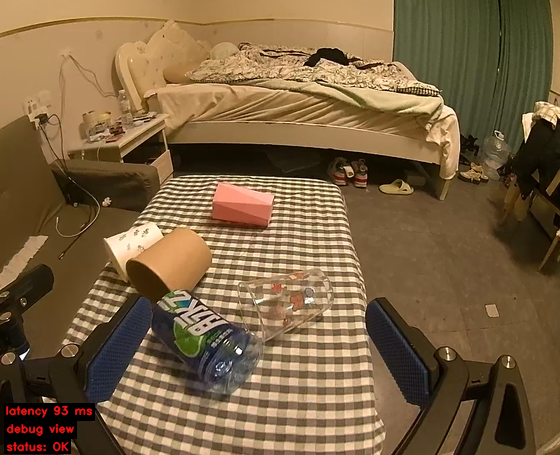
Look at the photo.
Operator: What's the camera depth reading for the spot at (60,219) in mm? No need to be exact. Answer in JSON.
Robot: {"result_mm": 742}
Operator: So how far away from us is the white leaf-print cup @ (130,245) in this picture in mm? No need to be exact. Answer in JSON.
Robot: {"result_mm": 310}
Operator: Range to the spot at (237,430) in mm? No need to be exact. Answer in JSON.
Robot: {"result_mm": 194}
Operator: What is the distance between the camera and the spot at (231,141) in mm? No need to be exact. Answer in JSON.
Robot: {"result_mm": 1432}
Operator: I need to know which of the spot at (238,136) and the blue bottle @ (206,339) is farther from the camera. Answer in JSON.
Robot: {"result": "spot at (238,136)"}
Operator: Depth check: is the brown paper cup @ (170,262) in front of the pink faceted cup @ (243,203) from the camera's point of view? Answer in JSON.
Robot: {"result": true}
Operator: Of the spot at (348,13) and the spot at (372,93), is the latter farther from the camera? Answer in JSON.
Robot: {"result": false}
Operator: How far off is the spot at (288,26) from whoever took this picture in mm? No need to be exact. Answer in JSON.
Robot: {"result_mm": 2090}
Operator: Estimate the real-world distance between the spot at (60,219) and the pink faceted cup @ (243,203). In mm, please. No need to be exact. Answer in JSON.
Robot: {"result_mm": 865}
